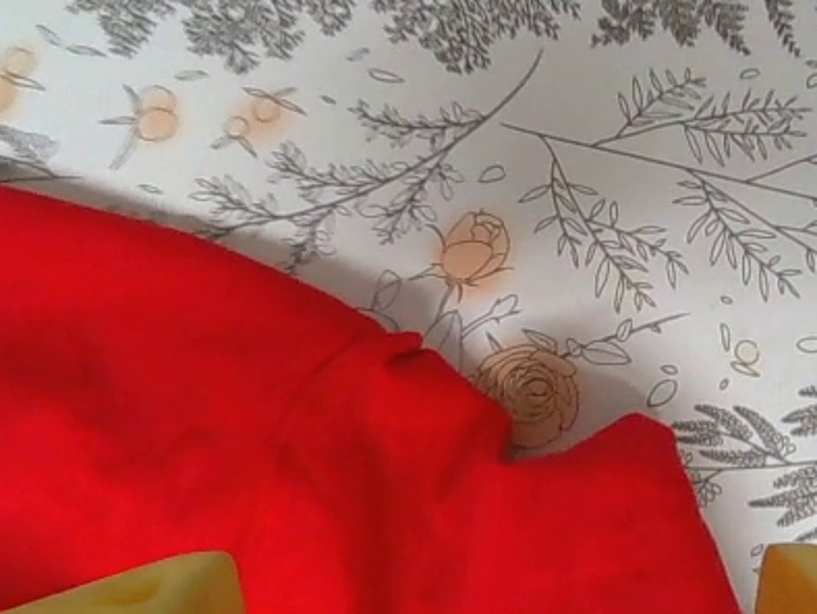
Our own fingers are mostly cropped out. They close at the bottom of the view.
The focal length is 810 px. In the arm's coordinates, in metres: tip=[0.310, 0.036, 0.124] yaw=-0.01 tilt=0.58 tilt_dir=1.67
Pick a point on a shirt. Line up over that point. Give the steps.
Shirt: at (135, 426)
Where the gripper would land: (522, 493)
Offset right in the picture ≈ -0.090 m
Offset up in the picture ≈ 0.015 m
Picture right, in the arm's axes = (cos(yaw), sin(yaw)) = (cos(-0.01), sin(-0.01)) = (1.000, -0.010)
Picture up, in the arm's axes = (-sin(yaw), cos(yaw)) = (0.010, 1.000)
Move = offset right · picture right + offset up · picture up = -0.090 · (1.000, -0.010) + 0.015 · (0.010, 1.000) = (-0.090, 0.016) m
Target = tip + move = (0.310, 0.036) + (-0.090, 0.016) = (0.220, 0.052) m
Distance to move = √((-0.090)² + 0.016²) = 0.091 m
Already lined up (within 0.02 m)? 0.091 ≥ 0.02, so no
